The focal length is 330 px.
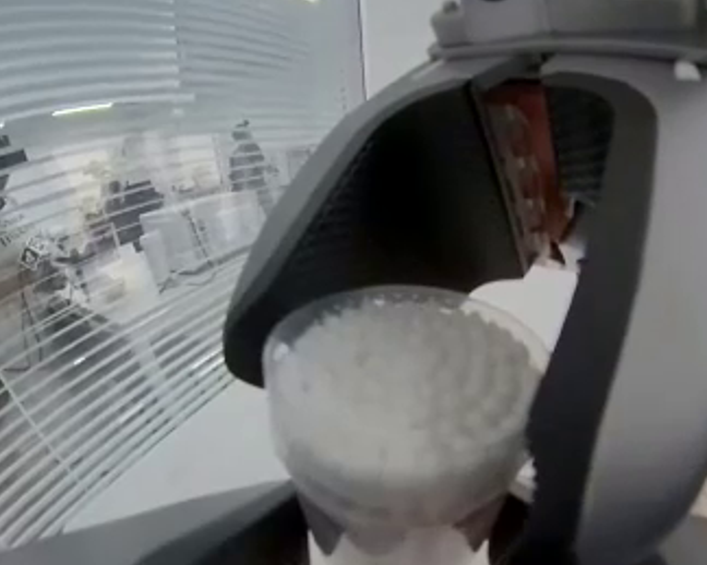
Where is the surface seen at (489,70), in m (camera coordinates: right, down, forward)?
(0.044, -0.074, 0.098)

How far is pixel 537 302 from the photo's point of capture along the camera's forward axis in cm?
75.6

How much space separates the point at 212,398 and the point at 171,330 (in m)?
0.139

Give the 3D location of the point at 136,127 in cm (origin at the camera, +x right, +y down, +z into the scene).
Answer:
(-31.3, -22.8, 42.1)

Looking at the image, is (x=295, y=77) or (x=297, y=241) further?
(x=295, y=77)

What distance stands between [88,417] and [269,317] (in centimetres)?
49.6

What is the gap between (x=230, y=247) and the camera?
59.4 cm

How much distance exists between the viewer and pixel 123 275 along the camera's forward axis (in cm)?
43.6

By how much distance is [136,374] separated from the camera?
453 millimetres

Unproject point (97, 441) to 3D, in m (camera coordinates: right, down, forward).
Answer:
(-0.385, 0.221, 0.391)

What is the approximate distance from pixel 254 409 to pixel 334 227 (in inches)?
19.07

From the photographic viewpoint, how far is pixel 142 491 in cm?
36.1

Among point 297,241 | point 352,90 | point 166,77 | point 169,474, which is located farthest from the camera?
point 352,90

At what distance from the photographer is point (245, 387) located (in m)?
0.562

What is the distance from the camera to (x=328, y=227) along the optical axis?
0.343ft

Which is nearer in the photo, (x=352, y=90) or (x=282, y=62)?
(x=282, y=62)

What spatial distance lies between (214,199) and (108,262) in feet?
0.684

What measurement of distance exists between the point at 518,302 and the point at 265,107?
71.6 cm

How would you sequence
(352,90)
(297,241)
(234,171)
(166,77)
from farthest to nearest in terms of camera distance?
(352,90), (234,171), (166,77), (297,241)

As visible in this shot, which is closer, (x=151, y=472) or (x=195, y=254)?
(x=151, y=472)

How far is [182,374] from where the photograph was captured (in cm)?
51.7

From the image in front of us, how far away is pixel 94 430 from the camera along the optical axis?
0.390 m

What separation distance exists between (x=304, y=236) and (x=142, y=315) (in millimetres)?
480
